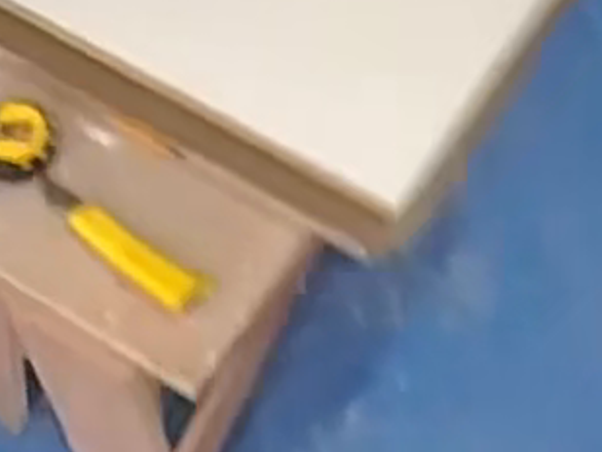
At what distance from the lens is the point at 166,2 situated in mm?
1232

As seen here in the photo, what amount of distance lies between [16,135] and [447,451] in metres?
0.670

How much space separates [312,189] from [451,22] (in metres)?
0.191

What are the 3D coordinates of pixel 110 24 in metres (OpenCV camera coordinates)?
(-0.174, -0.183, 1.224)

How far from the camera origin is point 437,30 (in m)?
1.181

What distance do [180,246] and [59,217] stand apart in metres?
0.104

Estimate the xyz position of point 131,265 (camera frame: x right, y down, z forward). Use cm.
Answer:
(-13.5, 3.2, 108.5)

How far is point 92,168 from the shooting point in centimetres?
116.9

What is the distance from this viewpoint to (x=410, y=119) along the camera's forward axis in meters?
1.146

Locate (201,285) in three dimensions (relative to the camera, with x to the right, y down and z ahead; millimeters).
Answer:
(-80, 47, 1093)

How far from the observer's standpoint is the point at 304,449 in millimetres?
1565

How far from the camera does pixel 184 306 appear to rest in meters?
1.071

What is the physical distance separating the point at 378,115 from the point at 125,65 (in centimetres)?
23.5

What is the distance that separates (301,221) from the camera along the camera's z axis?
1130mm

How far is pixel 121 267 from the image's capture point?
1.092 metres

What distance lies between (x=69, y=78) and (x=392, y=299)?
0.602 m

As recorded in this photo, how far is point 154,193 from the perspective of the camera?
115.3 centimetres
